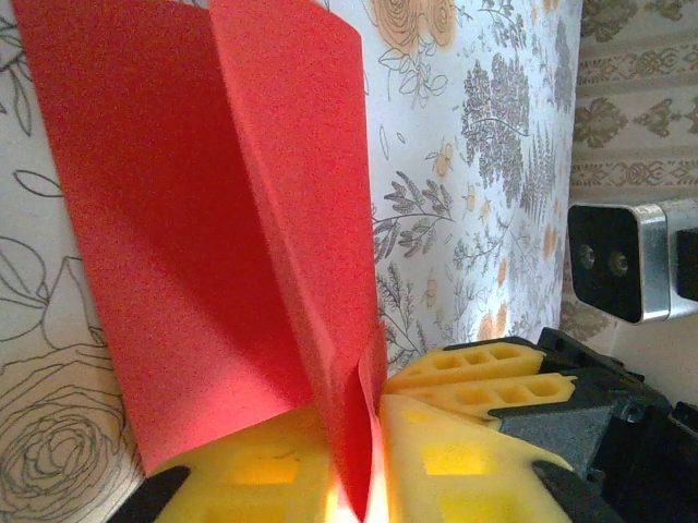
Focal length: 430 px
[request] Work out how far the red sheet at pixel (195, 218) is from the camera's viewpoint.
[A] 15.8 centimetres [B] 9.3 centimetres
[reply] [B] 9.3 centimetres
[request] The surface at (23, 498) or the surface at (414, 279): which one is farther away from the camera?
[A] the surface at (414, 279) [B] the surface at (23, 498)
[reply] [A] the surface at (414, 279)
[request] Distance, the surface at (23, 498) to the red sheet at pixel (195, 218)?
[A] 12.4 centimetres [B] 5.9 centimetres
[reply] [B] 5.9 centimetres
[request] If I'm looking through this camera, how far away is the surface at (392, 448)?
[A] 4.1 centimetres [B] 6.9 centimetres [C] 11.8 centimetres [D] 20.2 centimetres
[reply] [B] 6.9 centimetres
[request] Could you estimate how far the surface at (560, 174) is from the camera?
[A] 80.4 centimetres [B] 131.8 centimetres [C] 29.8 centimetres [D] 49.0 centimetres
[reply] [D] 49.0 centimetres
